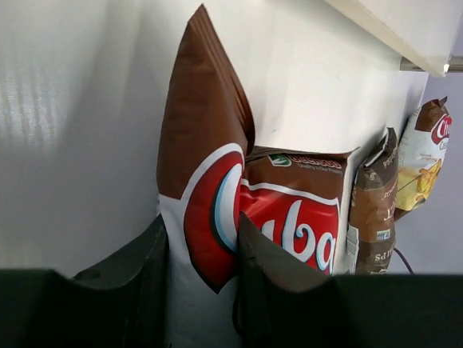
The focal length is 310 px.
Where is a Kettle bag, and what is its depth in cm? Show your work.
Pixel: (373, 205)
Endpoints: (350, 199), (394, 202)
Size in pixels = √((394 - 350)² + (202 - 199)²) = 44 px
Real size ≈ 6.8 cm
Distance = focal length · real size / size in pixels = 310 · 6.8 / 44 = 47.9 cm
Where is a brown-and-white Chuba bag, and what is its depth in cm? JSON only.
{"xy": [207, 213], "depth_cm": 10.9}
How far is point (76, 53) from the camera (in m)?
0.13
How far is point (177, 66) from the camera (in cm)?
11.7
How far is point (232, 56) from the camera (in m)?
0.20
